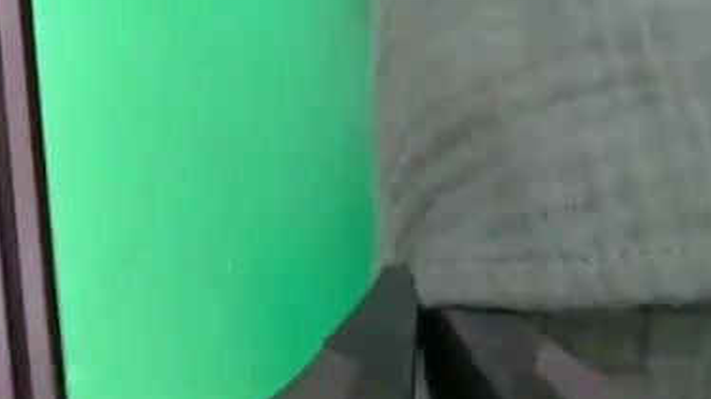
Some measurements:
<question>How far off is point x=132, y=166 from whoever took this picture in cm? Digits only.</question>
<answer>18.5</answer>
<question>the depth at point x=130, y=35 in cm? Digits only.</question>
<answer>18.7</answer>
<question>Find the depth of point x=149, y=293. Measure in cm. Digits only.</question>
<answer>18.3</answer>
